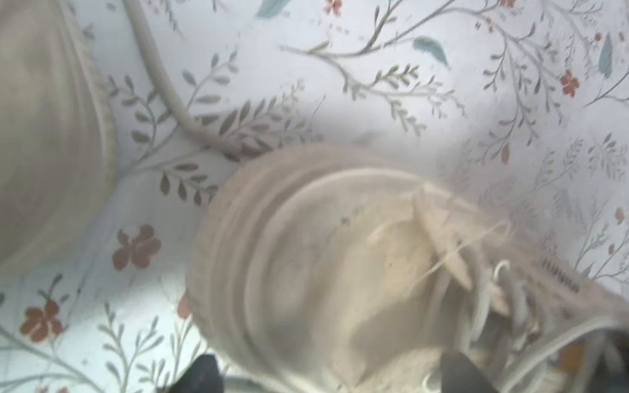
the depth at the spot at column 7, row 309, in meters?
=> The camera is 0.132 m from the spot at column 7, row 309.
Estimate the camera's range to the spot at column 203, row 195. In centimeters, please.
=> The depth is 14.9 cm.
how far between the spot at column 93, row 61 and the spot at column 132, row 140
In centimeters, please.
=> roughly 2.9 cm
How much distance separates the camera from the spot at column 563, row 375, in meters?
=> About 0.117 m.
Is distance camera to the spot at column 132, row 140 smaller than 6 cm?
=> no
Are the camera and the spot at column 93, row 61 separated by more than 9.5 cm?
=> yes
